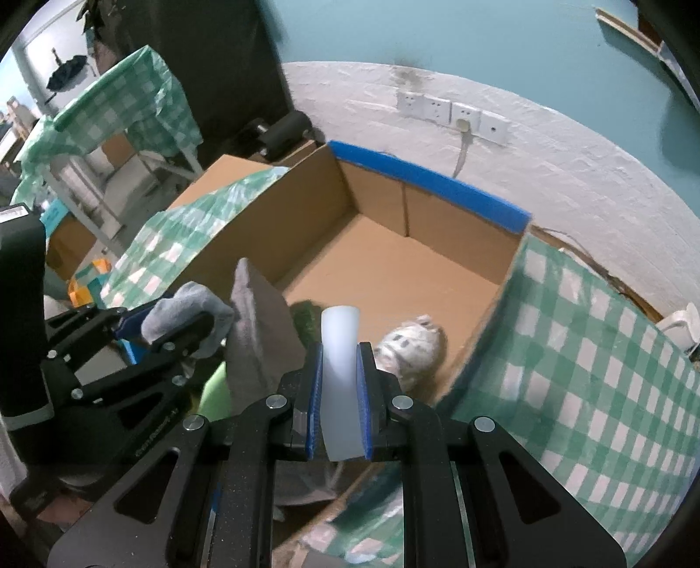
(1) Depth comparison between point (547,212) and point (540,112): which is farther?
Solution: Point (547,212).
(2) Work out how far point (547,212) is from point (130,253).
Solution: 104.0 cm.
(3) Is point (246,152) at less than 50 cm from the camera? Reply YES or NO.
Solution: NO.
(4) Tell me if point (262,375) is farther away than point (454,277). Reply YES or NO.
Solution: NO.
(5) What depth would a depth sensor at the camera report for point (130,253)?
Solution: 39.3 cm.
